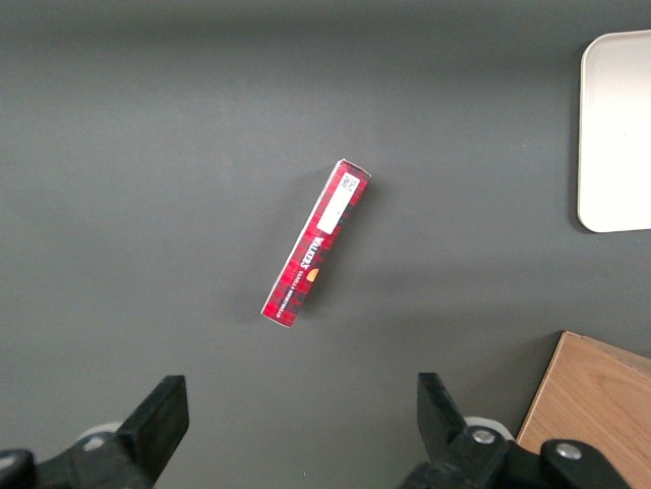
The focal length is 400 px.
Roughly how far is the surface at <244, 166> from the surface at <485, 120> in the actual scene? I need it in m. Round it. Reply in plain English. The surface at <244, 166> and the surface at <485, 120> are 0.33 m apart.
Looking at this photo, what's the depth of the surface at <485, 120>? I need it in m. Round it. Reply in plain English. The picture puts the surface at <485, 120> at a depth of 0.53 m.
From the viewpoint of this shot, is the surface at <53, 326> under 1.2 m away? yes
